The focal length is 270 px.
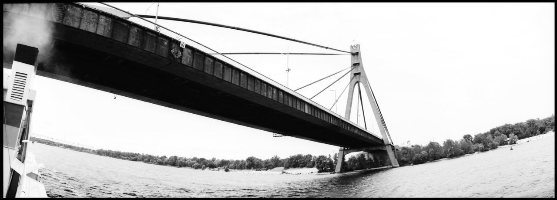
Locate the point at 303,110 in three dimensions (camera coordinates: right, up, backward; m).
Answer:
(3.06, -1.22, -33.44)

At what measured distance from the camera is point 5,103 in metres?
10.9

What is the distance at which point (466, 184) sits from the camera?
65.7ft

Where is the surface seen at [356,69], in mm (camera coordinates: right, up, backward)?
(18308, 7077, -64438)

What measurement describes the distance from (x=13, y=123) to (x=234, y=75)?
15099 millimetres

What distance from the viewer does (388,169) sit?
6288 centimetres

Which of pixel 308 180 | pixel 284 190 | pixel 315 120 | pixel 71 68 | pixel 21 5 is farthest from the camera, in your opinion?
pixel 308 180

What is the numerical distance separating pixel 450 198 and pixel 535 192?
3.75 meters

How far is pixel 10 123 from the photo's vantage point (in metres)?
11.0

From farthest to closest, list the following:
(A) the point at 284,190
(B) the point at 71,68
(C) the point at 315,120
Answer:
(C) the point at 315,120 → (A) the point at 284,190 → (B) the point at 71,68

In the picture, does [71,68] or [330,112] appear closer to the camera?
[71,68]

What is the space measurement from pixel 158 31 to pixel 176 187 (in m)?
18.9

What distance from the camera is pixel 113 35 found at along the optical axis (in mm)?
16594

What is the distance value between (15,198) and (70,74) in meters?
14.1

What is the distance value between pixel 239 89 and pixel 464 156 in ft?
256

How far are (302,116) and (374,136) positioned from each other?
34.8 meters

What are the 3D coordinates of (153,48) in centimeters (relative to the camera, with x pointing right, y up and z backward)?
(-838, 345, -1838)

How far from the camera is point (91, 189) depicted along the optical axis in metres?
21.7

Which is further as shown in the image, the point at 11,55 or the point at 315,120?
the point at 315,120

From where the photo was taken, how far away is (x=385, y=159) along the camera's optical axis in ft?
254

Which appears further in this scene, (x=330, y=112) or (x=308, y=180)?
(x=308, y=180)

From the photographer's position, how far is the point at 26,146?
1235cm

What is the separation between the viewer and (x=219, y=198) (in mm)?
21438
